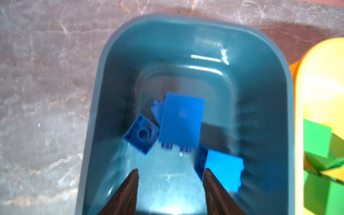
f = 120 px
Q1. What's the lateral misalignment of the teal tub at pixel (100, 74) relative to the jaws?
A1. Approximately 5.5 centimetres to the left.

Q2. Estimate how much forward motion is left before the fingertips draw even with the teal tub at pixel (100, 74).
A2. 3.6 centimetres.

